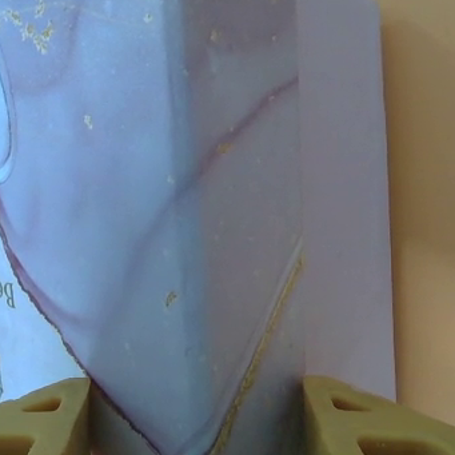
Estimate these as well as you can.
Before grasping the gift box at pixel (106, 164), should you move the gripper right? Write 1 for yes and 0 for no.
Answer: 0
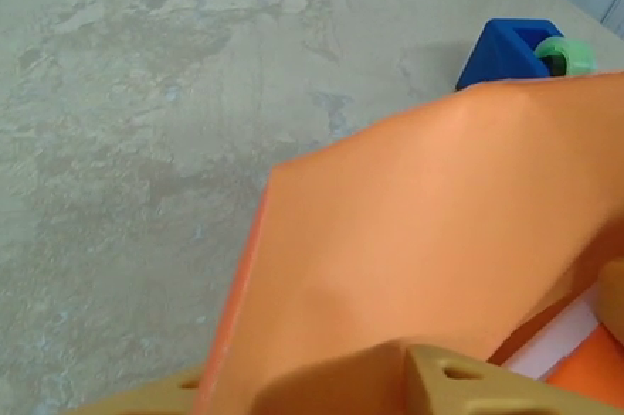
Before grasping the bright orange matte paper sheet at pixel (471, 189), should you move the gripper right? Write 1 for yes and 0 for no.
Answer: 1
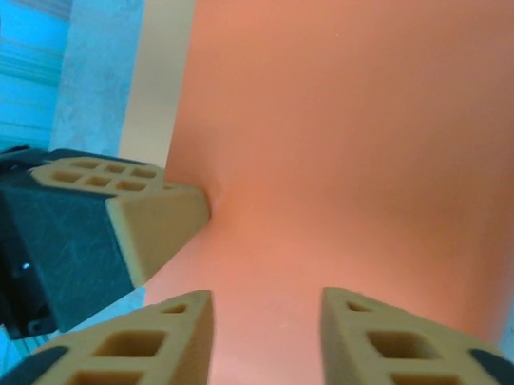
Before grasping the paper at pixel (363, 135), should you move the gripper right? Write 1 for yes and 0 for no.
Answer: 1
